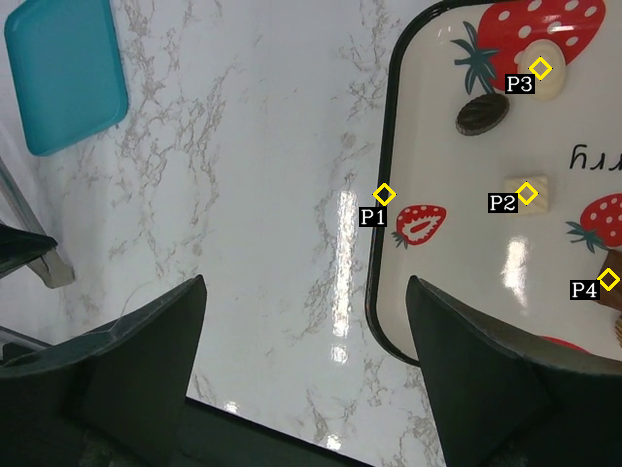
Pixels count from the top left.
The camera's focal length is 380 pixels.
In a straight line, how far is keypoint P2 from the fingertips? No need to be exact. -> 18 centimetres.
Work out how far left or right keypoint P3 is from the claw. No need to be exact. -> Right by 15 centimetres.
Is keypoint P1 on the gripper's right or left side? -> Right.
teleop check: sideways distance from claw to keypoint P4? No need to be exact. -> Right by 19 centimetres.
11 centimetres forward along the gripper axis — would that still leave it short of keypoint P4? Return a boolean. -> False
